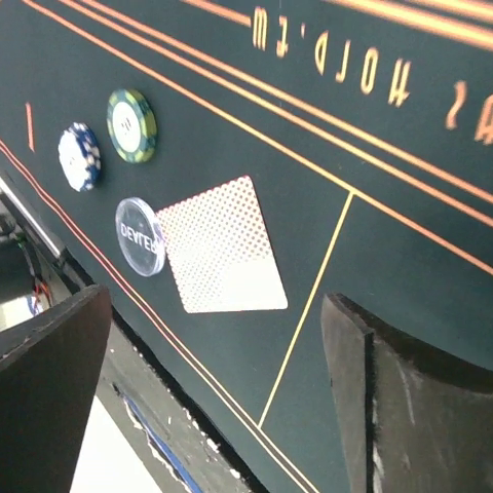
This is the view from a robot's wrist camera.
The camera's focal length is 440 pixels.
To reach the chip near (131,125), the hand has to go left.
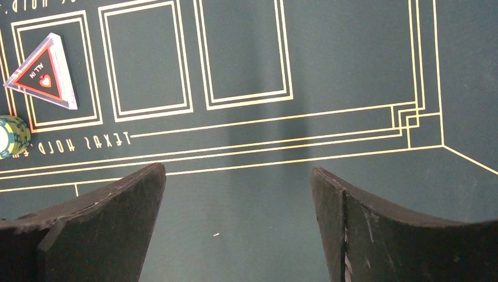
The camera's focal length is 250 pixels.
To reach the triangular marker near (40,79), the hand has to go left.
